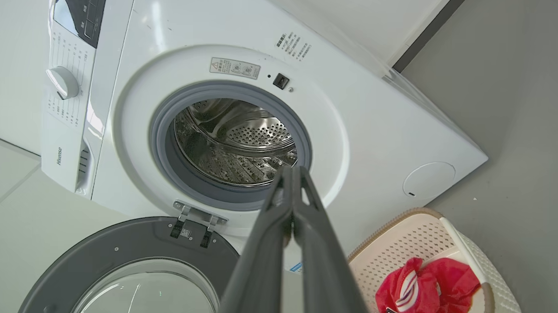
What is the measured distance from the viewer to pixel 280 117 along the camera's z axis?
48.5 centimetres

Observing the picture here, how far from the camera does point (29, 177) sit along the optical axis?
1.168 metres

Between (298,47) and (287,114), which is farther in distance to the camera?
(287,114)

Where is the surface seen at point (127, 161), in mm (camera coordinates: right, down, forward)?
(-338, 11, 561)

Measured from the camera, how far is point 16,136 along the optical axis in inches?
48.31

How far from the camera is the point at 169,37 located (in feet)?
1.286

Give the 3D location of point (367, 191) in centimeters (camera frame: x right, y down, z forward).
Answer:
(20.7, 8.2, 57.0)

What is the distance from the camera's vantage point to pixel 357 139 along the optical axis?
48.4 centimetres

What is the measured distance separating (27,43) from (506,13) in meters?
1.621

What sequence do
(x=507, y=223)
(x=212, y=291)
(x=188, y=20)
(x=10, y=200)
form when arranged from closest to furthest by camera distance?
(x=188, y=20) < (x=507, y=223) < (x=212, y=291) < (x=10, y=200)

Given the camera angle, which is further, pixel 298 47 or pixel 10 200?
pixel 10 200

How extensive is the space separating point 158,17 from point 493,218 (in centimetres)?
71.0

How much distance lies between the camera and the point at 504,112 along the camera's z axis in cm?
54.6

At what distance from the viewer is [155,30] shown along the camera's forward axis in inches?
15.26

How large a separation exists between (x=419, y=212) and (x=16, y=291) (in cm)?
132.8

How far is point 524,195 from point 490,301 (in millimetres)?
266

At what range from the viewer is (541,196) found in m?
0.418

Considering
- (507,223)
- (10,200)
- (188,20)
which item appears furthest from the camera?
(10,200)

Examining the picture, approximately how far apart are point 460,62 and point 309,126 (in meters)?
0.589

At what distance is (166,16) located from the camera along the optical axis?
14.76 inches

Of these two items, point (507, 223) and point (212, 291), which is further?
point (212, 291)

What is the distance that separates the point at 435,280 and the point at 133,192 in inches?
27.49

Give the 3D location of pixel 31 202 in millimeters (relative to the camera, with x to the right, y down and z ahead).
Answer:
(-1096, 203, 1092)
